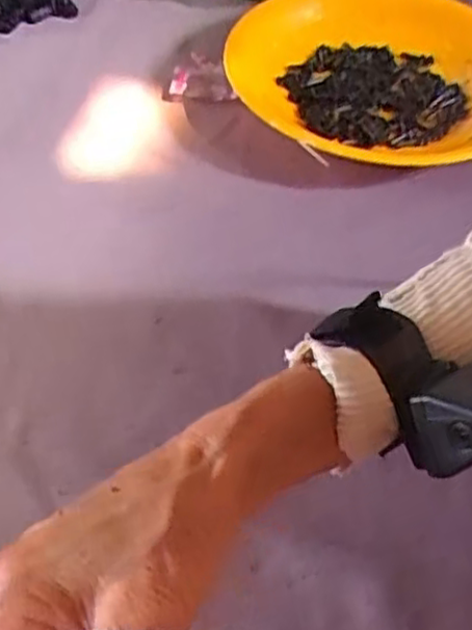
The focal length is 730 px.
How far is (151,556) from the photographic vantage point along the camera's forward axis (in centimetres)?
21.5

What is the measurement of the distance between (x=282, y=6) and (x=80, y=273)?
331mm

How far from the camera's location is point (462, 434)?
0.258 meters

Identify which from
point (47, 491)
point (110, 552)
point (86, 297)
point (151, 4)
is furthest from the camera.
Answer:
point (151, 4)

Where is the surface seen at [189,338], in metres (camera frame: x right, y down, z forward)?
(-0.028, 0.015, 0.455)

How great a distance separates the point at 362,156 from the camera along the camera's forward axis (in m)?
0.525

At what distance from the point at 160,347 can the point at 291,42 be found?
32.8cm

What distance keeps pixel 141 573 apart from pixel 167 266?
0.988 feet

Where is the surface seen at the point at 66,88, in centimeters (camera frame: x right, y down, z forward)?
(-14.7, -19.6, 68.5)

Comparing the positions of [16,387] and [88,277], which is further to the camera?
[88,277]

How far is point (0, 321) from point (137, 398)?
103 mm

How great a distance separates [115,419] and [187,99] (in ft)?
1.000

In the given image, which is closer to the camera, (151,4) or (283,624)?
(283,624)

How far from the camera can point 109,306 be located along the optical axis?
471 millimetres

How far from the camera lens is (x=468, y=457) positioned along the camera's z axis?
0.849 ft

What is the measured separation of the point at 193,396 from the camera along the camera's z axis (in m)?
0.429

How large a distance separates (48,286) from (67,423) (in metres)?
0.108

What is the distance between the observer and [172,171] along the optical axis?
22.02 inches

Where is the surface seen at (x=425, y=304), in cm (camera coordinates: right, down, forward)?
(8.5, -0.5, 32.4)

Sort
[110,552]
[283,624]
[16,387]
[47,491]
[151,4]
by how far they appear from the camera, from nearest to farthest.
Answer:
[110,552] < [283,624] < [47,491] < [16,387] < [151,4]

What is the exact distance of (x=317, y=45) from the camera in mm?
650

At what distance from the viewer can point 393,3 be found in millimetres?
676

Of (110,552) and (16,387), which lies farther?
(16,387)
